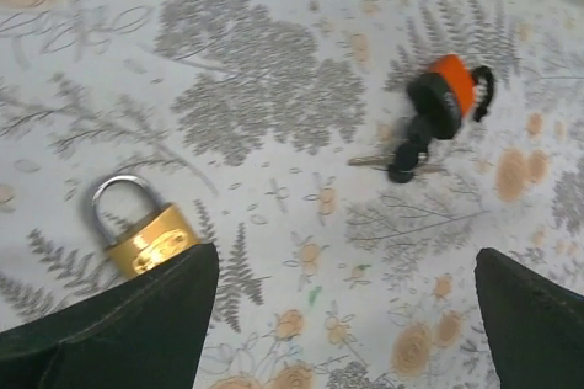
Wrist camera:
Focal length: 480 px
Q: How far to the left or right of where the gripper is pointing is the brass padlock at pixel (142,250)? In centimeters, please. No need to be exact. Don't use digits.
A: left: nine centimetres
